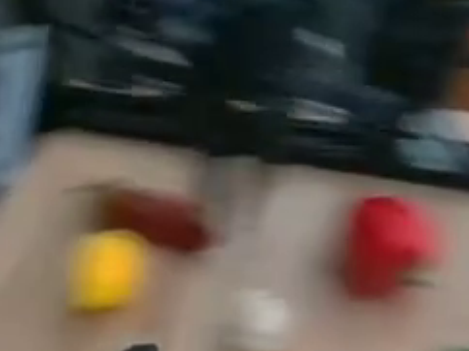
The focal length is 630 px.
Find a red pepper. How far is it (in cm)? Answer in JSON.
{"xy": [392, 231], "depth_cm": 49.9}
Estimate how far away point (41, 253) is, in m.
0.522
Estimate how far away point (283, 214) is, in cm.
60.8
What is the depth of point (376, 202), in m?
0.520
